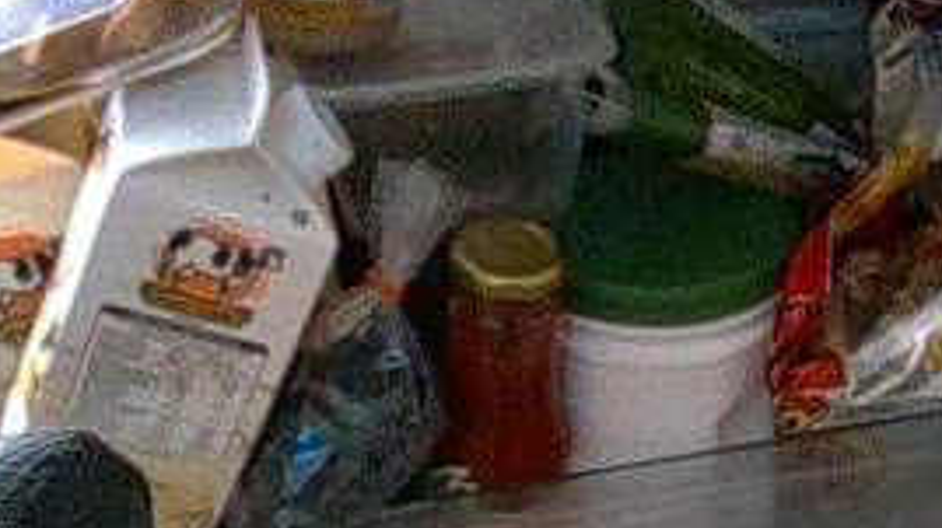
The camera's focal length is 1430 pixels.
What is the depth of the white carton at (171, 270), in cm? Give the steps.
Real size ≈ 7.5 cm
Edge pixels: (69, 230), (307, 323)
Size in the image = √((307 - 69)² + (323 - 230)²) = 256 px
Distance from the camera = focal length × real size / size in the image = 1430 × 7.5 / 256 = 41.9 cm
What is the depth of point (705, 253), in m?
0.494
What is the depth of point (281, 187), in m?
0.415
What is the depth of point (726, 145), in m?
0.488
